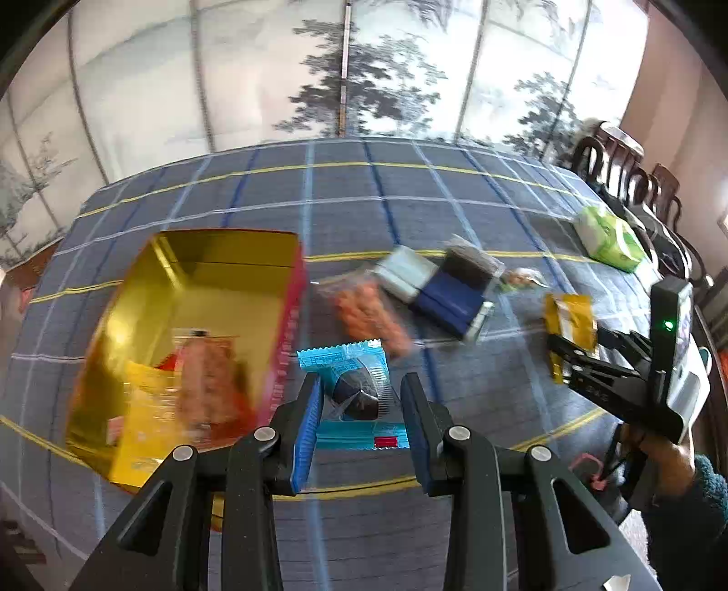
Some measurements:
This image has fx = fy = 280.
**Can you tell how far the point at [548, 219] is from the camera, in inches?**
15.1 in

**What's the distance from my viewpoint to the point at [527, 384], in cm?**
21.8 cm

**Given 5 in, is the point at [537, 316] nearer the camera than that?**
No

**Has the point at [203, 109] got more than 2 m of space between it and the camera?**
No

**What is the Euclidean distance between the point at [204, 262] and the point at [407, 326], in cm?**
22.6 cm

